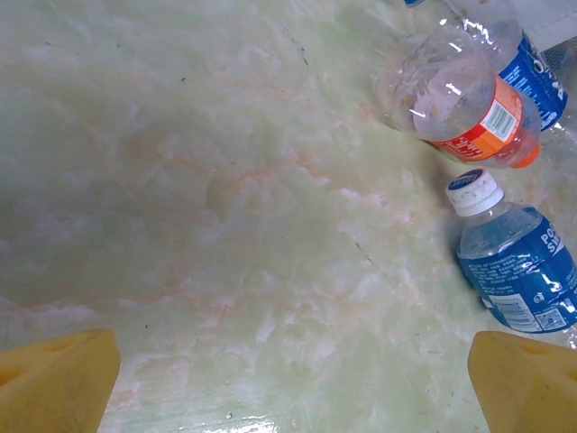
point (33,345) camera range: 3.1 in
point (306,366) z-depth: 7.0 in
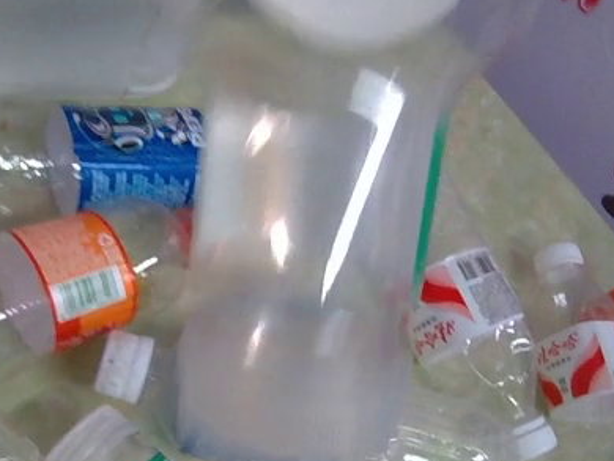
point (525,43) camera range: 26.5 in
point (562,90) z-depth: 26.1 in
